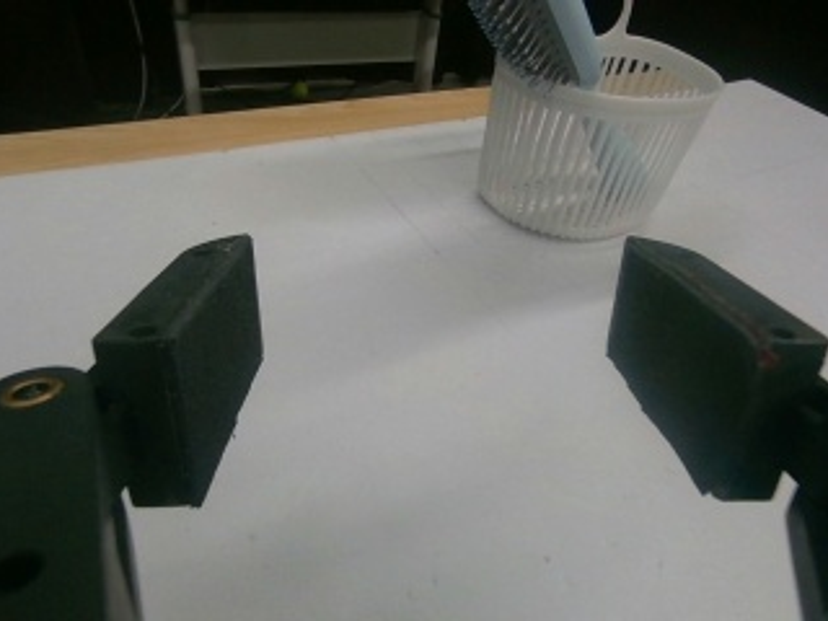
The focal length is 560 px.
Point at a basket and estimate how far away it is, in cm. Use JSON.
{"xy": [593, 148], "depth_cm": 30.6}
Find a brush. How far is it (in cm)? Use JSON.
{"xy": [547, 32], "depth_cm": 26.5}
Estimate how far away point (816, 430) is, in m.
0.072
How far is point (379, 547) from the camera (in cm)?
19.5
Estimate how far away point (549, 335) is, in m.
0.287
